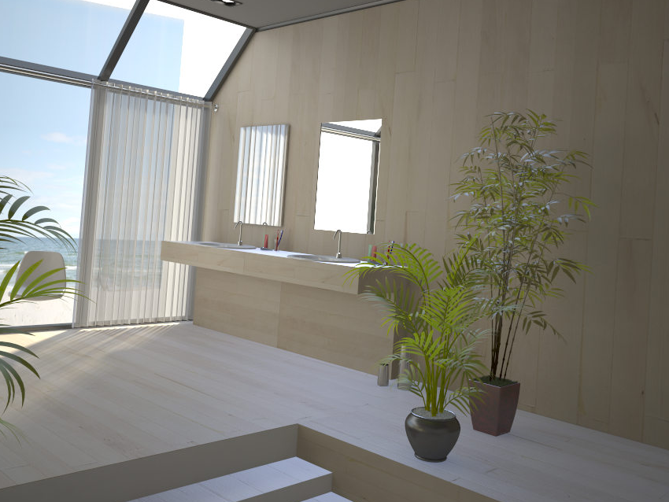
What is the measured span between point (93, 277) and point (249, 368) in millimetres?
1869

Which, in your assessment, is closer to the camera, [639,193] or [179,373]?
[639,193]

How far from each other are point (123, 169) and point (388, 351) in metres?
2.82

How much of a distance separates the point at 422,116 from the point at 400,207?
2.20 ft

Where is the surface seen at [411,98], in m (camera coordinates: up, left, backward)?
(1.10, -0.55, -4.94)

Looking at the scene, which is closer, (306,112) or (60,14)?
(306,112)

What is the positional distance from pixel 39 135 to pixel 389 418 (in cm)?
1343

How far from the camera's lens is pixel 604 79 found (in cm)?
395

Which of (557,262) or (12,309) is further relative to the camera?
(12,309)

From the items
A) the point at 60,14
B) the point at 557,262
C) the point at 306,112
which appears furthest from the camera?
the point at 60,14

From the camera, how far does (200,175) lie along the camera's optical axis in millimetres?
6589

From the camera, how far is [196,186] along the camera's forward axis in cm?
653

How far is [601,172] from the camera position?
3968 millimetres

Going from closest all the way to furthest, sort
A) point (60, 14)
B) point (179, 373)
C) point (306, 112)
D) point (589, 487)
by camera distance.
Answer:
point (589, 487) → point (179, 373) → point (306, 112) → point (60, 14)

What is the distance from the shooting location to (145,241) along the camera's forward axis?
6.24 m

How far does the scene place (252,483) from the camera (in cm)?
335

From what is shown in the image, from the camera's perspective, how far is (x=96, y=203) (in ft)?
19.2

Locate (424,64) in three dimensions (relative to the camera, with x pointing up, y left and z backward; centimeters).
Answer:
(133, -64, -486)

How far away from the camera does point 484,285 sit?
3.50m

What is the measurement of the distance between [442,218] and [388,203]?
501 millimetres

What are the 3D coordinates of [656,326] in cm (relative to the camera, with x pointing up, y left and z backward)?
(-40, -172, -377)

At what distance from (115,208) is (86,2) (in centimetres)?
1123

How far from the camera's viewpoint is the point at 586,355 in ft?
13.2
